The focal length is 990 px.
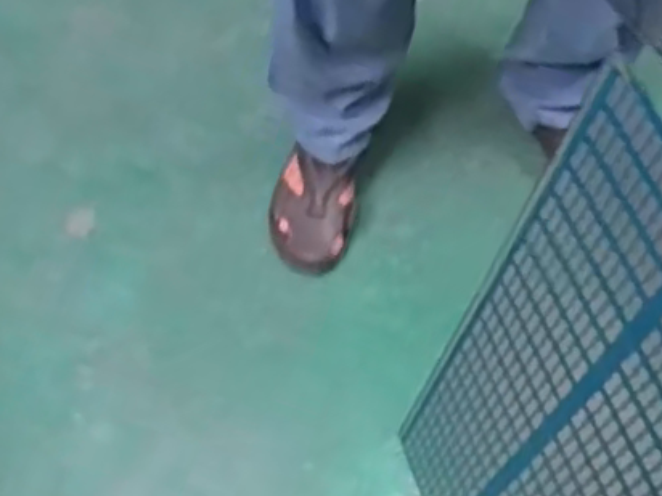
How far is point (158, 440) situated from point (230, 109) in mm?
423

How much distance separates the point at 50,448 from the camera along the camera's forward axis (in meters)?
1.087

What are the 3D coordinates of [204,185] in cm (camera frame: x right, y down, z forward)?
(-15.3, -7.7, 121.1)

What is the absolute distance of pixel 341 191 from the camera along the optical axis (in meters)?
1.129

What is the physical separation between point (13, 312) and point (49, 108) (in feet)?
0.960

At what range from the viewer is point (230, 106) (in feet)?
4.097

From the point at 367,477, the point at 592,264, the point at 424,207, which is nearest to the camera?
the point at 592,264

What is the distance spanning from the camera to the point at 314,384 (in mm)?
1083

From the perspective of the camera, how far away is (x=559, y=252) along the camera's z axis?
660 millimetres

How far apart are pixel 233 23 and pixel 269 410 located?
21.30 inches

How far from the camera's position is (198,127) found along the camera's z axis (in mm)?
1253

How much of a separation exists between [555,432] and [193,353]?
0.497 m

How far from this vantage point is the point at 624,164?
570mm

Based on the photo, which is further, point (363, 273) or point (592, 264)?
point (363, 273)

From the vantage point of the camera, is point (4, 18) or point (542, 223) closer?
point (542, 223)

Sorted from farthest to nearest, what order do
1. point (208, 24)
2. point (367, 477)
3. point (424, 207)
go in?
point (208, 24)
point (424, 207)
point (367, 477)

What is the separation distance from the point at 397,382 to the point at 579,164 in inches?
20.25

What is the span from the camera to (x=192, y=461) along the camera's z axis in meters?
1.050

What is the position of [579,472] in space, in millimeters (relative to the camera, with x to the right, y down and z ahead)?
(177, 160, 704)

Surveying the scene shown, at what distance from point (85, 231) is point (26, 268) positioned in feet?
0.270

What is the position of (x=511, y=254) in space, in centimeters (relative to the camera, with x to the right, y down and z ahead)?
(13.5, 0.5, 73.5)

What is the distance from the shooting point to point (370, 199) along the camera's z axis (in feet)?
3.846

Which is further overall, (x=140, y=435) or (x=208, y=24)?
(x=208, y=24)
